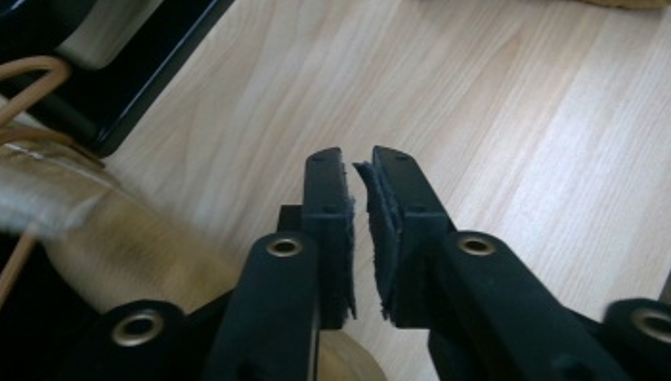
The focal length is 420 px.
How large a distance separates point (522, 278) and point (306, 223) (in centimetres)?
4.1

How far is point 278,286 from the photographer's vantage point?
0.068 metres

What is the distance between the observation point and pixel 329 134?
0.231 meters

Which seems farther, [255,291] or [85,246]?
[85,246]

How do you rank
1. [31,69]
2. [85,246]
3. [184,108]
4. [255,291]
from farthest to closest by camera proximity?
[184,108], [85,246], [31,69], [255,291]

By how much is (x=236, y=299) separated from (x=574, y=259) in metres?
0.204

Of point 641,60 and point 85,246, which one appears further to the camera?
point 641,60

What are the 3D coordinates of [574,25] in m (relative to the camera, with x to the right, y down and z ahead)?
(0.140, -0.096, 0.244)

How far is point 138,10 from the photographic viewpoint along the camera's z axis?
0.822ft

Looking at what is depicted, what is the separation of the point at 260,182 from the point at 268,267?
15.6 centimetres

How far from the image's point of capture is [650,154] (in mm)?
225

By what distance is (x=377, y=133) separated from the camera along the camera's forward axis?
23.1cm

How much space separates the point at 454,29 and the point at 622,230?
0.468 feet

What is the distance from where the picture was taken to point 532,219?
219 millimetres

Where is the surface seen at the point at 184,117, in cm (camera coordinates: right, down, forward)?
(-8.6, -4.1, 23.5)

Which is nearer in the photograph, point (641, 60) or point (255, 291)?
point (255, 291)

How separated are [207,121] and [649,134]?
0.244 meters

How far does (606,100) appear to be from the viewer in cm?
23.3

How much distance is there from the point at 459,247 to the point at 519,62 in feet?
0.657

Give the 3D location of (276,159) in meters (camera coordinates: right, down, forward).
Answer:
(-0.033, -0.017, 0.228)

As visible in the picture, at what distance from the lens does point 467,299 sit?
66 millimetres

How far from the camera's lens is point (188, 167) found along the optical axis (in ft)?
0.748

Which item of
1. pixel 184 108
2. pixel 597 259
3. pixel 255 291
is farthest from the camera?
pixel 184 108
